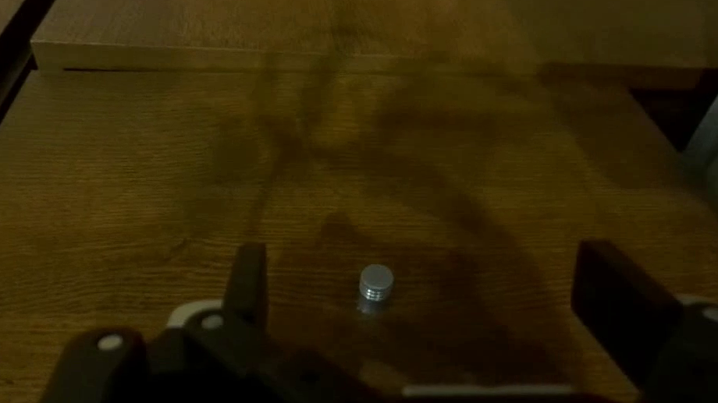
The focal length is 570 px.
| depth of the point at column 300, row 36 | 347 millimeters |
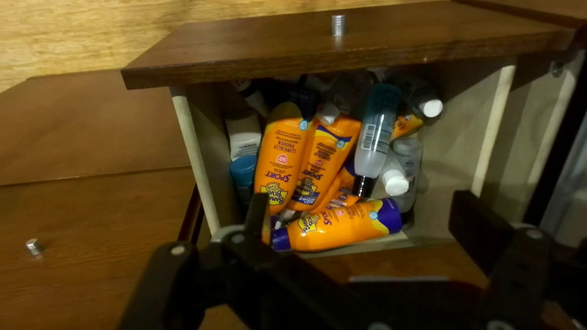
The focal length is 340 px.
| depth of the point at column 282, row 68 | 233 millimeters |
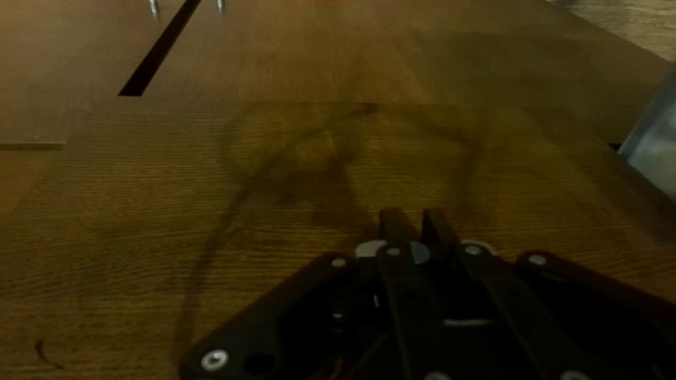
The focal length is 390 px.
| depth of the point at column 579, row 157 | 248 millimeters |
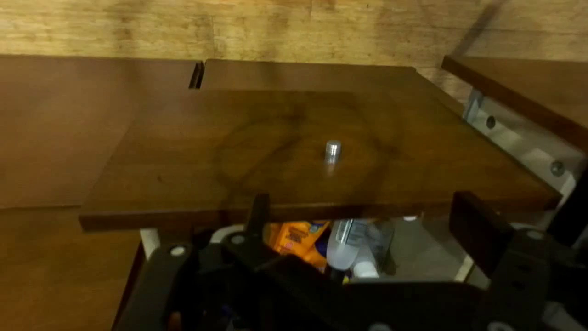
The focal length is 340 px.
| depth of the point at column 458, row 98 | 1311 millimeters |
